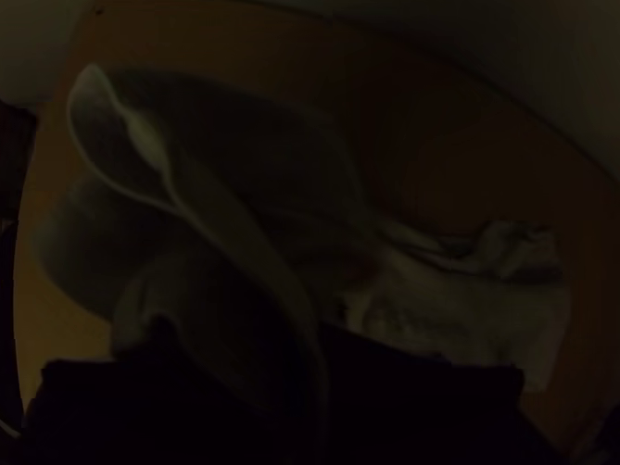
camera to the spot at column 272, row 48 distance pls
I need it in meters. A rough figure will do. 0.29 metres
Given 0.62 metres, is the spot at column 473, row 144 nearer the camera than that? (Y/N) Y
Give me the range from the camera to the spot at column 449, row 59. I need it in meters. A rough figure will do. 0.36 metres
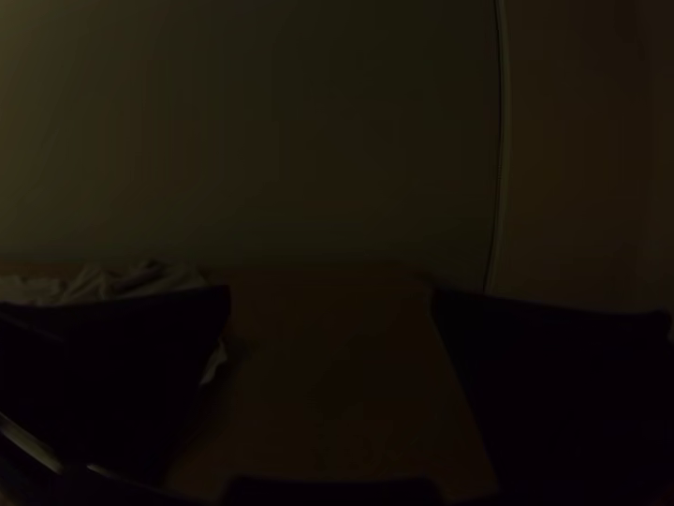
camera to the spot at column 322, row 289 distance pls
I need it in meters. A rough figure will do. 0.48 metres
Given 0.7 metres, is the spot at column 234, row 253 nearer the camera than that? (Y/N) Y
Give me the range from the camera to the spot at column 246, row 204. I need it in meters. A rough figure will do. 0.55 metres
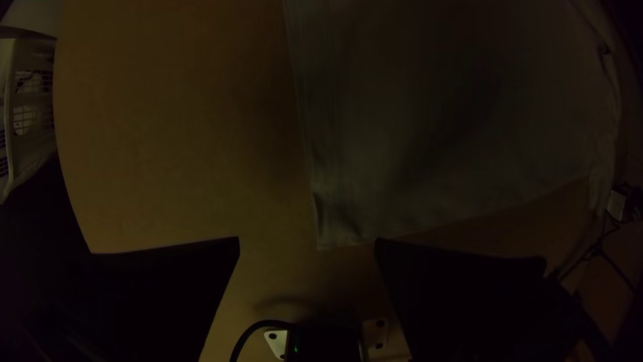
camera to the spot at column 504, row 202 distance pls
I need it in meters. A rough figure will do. 0.14 metres
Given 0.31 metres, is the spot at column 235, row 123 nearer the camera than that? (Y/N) Y
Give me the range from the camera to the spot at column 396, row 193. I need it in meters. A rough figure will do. 0.14 metres
